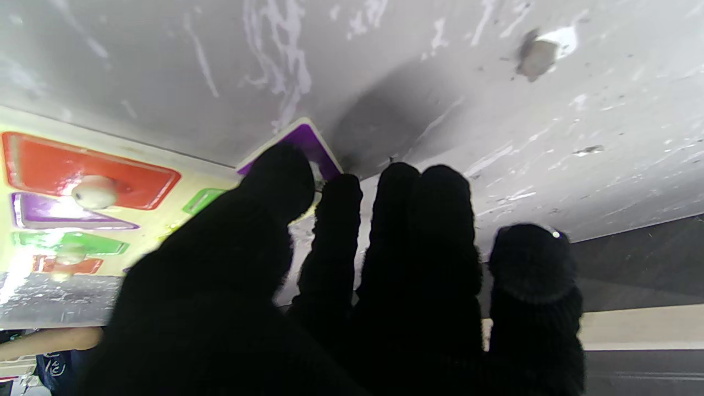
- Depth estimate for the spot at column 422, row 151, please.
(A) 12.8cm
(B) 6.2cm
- (A) 12.8cm
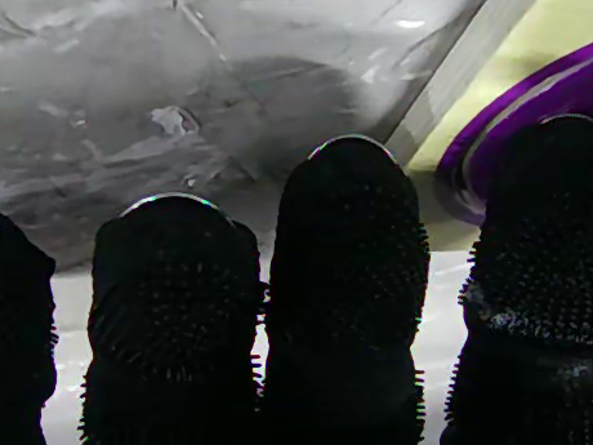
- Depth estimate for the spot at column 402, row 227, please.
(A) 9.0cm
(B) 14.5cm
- (A) 9.0cm
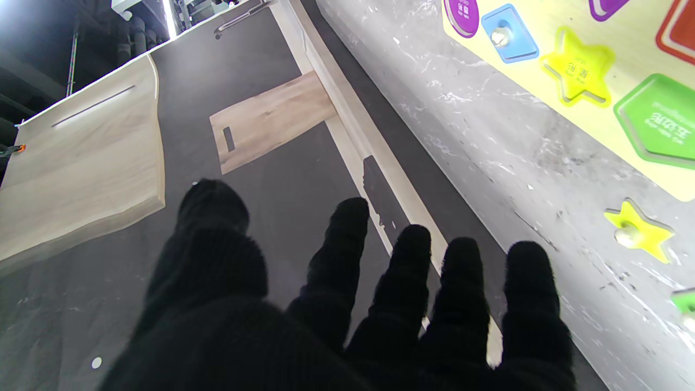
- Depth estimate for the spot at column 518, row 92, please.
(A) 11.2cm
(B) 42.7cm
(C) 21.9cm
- (C) 21.9cm
